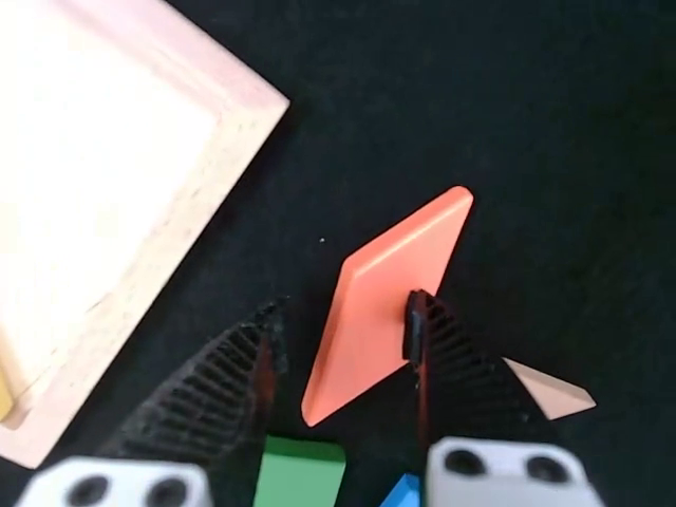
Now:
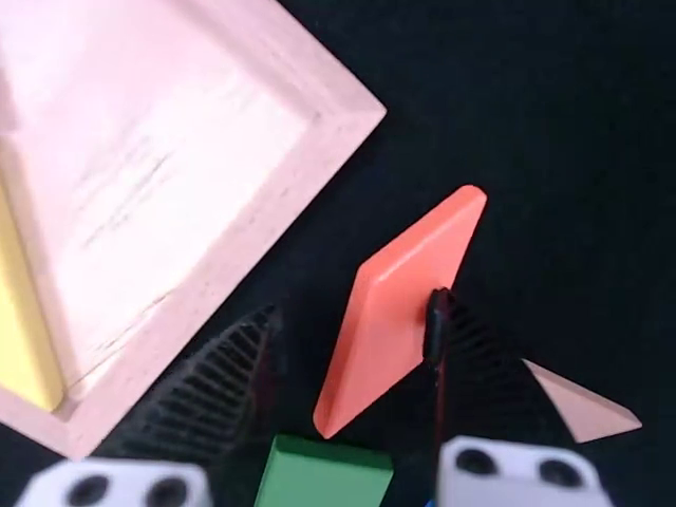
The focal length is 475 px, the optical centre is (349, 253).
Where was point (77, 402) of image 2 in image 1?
[27, 411]
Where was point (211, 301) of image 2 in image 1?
[139, 305]
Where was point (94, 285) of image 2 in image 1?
[28, 297]
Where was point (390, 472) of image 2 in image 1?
[343, 464]
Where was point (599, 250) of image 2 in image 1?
[530, 228]
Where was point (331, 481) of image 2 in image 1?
[284, 474]
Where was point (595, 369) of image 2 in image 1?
[542, 348]
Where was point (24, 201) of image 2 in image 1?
out of view
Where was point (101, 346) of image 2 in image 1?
[43, 355]
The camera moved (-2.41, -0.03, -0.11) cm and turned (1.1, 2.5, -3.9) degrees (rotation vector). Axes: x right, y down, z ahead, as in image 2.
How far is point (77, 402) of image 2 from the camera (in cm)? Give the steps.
Same point in image 1: (27, 411)
Lens distortion: small
Without the rotation = (27, 411) rotated by (-1.1, -2.5, 3.9) degrees = (-17, 403)
Parallax in x = -17 - 77 = -94 px
Pixels from centre = -17 - 349 = -366 px
Depth = (focal length * move right - pixels from centre * move ahead) / parallax = (475 * (-2.41) - (-366) * (-0.11)) / (-94) = (-1144.75 - 40.26) / (-94) = -1185.01 / (-94) = 12.6 cm
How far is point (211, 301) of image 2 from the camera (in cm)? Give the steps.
Same point in image 1: (139, 305)
Lens distortion: small
Without the rotation = (139, 305) rotated by (-1.1, -2.5, 3.9) degrees = (110, 300)
Parallax in x = 110 - 211 = -101 px
Pixels from centre = 110 - 349 = -239 px
Depth = (focal length * move right - pixels from centre * move ahead) / parallax = (475 * (-2.41) - (-239) * (-0.11)) / (-101) = (-1144.75 - 26.29) / (-101) = -1171.04 / (-101) = 11.6 cm
